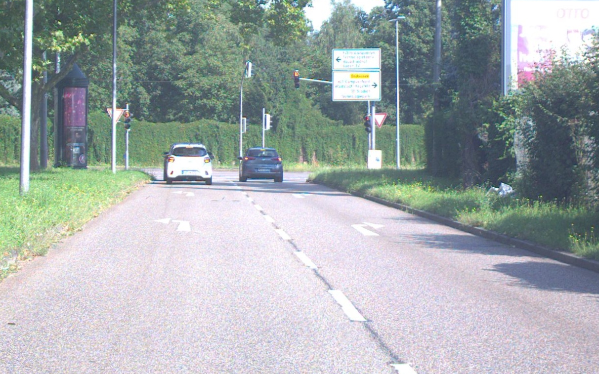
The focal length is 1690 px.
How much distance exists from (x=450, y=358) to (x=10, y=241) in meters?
8.63

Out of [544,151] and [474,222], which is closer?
[474,222]

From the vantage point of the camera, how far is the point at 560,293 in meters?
17.7

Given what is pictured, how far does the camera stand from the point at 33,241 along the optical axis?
69.9ft

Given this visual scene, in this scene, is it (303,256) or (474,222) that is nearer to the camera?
(303,256)

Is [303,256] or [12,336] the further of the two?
[303,256]

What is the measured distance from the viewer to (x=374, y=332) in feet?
44.8

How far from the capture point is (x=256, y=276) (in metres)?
18.7

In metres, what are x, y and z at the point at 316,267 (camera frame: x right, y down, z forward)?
(0.20, 0.94, 20.14)

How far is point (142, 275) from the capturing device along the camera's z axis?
18.4 metres

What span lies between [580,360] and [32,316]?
471 cm

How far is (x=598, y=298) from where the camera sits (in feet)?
56.2

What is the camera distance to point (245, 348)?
1245 cm

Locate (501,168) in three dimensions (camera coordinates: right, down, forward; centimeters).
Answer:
(549, -51, 4635)

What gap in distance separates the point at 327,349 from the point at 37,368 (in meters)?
2.26

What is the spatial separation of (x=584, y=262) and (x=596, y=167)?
5.54 m

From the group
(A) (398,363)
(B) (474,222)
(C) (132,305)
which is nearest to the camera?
(A) (398,363)

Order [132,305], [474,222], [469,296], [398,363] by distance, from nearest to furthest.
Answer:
[398,363]
[132,305]
[469,296]
[474,222]

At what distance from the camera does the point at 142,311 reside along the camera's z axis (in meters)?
14.8

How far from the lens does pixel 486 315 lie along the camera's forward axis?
15.3 metres

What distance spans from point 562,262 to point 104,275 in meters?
6.52

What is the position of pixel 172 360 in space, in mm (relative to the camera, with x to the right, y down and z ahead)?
(-881, 1192, 11696)

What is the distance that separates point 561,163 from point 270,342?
19914 mm
